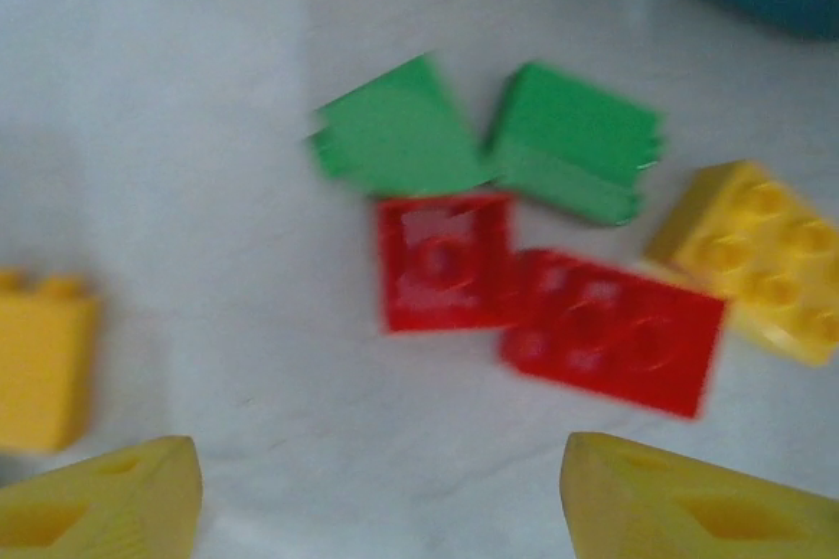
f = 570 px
Sideways distance, fingertips to the yellow brick @ <13, 386>?
89 mm to the left

Tool tip moves 70 mm along its heading. Still short of the yellow brick @ <13, 386> afterwards? Answer yes or no.
No

